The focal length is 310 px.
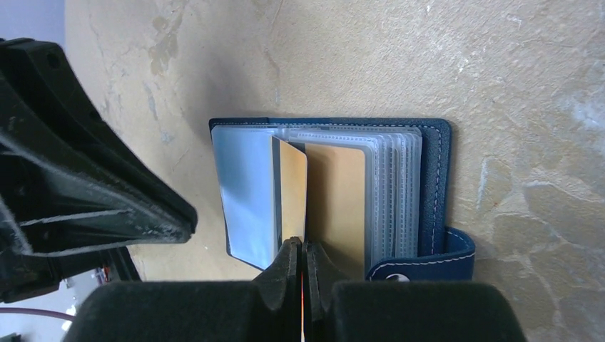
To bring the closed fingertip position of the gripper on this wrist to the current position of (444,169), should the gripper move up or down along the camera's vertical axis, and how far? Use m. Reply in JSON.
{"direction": "up", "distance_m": 0.028}

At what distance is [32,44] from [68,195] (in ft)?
0.250

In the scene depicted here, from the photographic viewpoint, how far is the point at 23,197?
15.2 cm

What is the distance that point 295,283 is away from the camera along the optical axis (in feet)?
0.278

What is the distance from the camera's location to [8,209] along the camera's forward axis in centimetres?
14.6

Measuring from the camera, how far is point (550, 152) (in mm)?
97

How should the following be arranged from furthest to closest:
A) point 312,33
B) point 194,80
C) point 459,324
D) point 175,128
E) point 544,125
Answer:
1. point 175,128
2. point 194,80
3. point 312,33
4. point 544,125
5. point 459,324

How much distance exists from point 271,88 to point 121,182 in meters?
0.095

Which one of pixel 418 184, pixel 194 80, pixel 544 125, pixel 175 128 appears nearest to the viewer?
pixel 544 125

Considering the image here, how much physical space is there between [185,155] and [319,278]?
0.704 feet

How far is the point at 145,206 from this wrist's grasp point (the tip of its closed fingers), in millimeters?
87

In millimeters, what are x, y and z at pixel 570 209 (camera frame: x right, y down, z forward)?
(83, 11, 97)

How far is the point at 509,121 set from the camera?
0.103 meters

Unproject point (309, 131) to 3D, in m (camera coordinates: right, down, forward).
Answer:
(0.001, -0.021, 0.151)

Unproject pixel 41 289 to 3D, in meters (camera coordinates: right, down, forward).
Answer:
(-0.367, 0.157, 0.420)

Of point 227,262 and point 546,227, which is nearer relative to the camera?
point 546,227

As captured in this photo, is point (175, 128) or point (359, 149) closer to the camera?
point (359, 149)

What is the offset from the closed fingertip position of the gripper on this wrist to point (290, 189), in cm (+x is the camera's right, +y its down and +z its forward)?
(-0.8, -1.9, 1.5)

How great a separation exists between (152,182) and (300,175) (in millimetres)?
88

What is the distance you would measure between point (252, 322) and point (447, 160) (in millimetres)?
102

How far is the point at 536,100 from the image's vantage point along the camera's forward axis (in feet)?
0.318

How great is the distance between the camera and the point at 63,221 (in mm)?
169

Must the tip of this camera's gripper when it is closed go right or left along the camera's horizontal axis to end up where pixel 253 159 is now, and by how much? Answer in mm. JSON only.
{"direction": "left", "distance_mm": 31}

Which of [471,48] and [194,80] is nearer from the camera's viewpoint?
[471,48]

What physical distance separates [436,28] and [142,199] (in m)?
0.160

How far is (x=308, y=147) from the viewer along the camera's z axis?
14.6cm

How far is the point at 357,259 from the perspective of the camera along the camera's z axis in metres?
0.135
